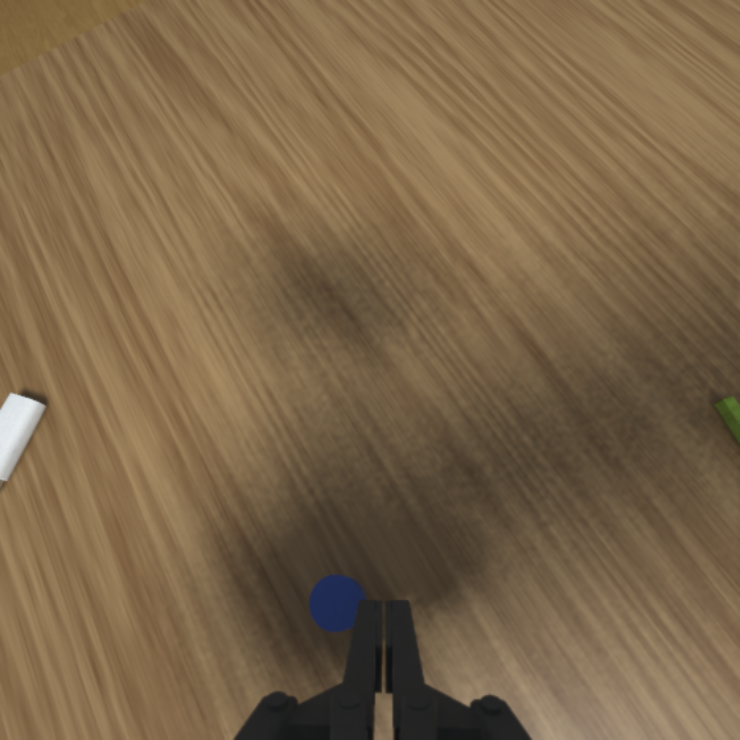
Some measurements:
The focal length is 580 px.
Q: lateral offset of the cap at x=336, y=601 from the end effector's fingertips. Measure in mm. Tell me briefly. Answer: For the cap at x=336, y=601: 15 millimeters to the left.
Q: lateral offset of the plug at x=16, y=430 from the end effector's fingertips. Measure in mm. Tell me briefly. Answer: For the plug at x=16, y=430: 141 millimeters to the left.
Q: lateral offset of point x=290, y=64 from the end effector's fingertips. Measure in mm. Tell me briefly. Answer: For point x=290, y=64: 48 millimeters to the left.
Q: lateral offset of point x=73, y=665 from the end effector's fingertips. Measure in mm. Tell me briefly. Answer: For point x=73, y=665: 105 millimeters to the left.
